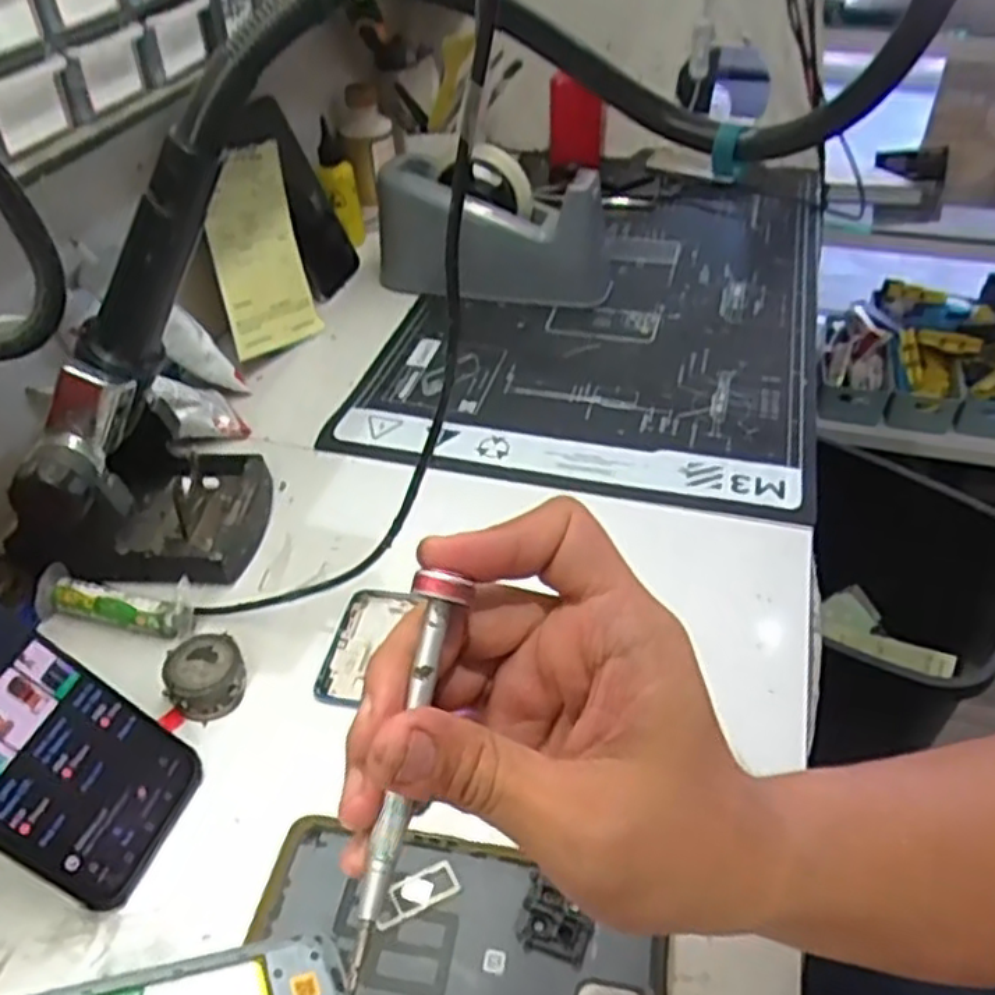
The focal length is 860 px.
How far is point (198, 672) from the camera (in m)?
0.434
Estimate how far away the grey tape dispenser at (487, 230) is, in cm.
76.2
